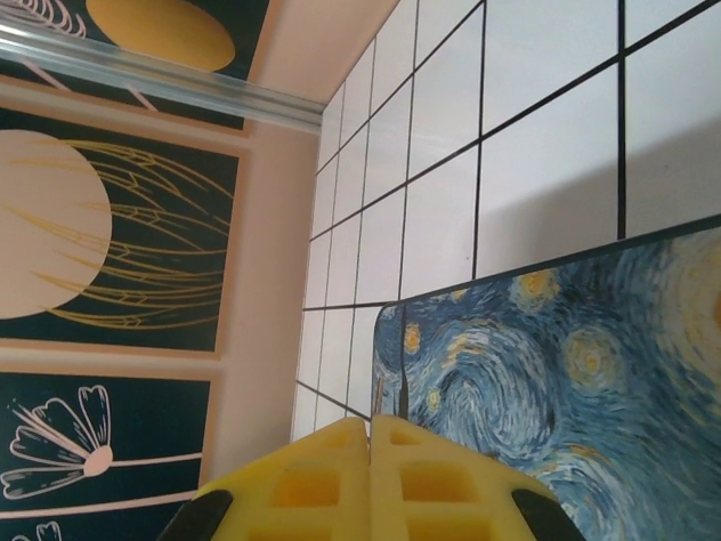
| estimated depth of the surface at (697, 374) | 7.9 cm |
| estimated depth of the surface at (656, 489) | 8.3 cm |
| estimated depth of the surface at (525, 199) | 23.9 cm |
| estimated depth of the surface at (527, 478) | 6.5 cm |
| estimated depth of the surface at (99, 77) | 64.5 cm |
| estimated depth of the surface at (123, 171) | 65.5 cm |
